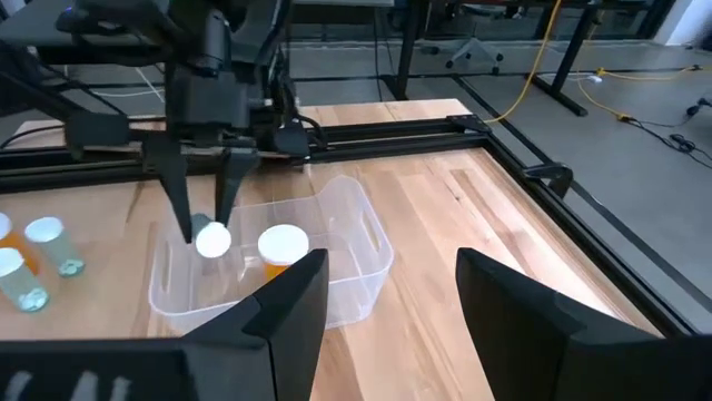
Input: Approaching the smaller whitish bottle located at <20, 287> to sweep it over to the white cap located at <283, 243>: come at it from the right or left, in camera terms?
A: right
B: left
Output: B
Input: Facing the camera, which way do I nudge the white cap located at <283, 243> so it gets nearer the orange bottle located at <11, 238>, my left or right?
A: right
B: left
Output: A
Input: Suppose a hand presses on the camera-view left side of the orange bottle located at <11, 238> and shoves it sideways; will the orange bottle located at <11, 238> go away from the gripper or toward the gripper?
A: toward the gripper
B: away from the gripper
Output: A
